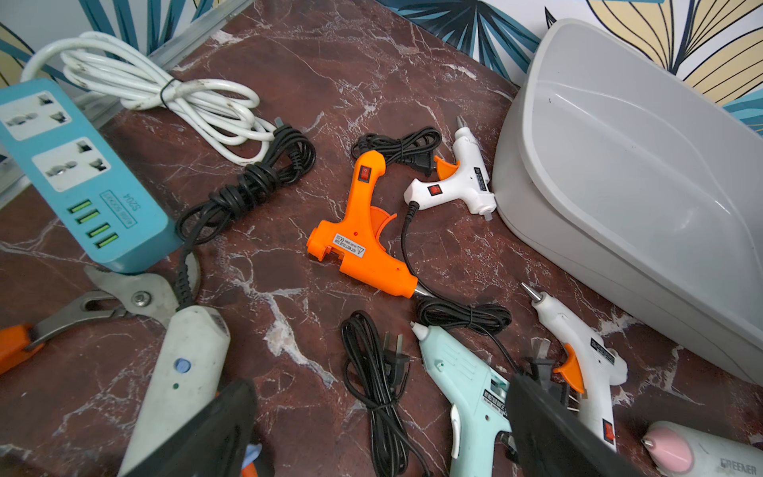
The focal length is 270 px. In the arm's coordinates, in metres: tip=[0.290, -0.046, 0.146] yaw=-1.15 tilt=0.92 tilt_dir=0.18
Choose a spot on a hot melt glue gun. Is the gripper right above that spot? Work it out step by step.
Hot melt glue gun: pixel (473, 386)
Going straight down, the gripper lands at: (328, 374)
Gap right in the image ≈ 0.113 m
Gap up in the image ≈ -0.009 m
Image right, in the arm's axes = (cos(yaw), sin(yaw)) = (cos(-1.15), sin(-1.15)) = (0.408, -0.913)
Image up, in the arm's axes = (-sin(yaw), cos(yaw)) = (0.913, 0.408)
Move = gap right × image right + gap up × image up = 0.113 × (0.408, -0.913) + (-0.009) × (0.913, 0.408) = (0.038, -0.107) m
Target = tip + move = (0.290, -0.046) + (0.038, -0.107) = (0.328, -0.153) m
Length of the move = √(0.038² + (-0.107)²) = 0.114 m
Lined up (within 0.02 m)? 0.114 ≥ 0.02, so no
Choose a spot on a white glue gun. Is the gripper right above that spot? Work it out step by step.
White glue gun: pixel (465, 179)
Going straight down, the gripper lands at: (328, 374)
Gap right in the image ≈ 0.131 m
Gap up in the image ≈ 0.179 m
Image right, in the arm's axes = (cos(yaw), sin(yaw)) = (cos(-1.15), sin(-1.15)) = (0.408, -0.913)
Image up, in the arm's axes = (-sin(yaw), cos(yaw)) = (0.913, 0.408)
Move = gap right × image right + gap up × image up = 0.131 × (0.408, -0.913) + 0.179 × (0.913, 0.408) = (0.217, -0.047) m
Target = tip + move = (0.290, -0.046) + (0.217, -0.047) = (0.507, -0.093) m
Length of the move = √(0.217² + (-0.047)²) = 0.222 m
Lined up (within 0.02 m)? 0.222 ≥ 0.02, so no
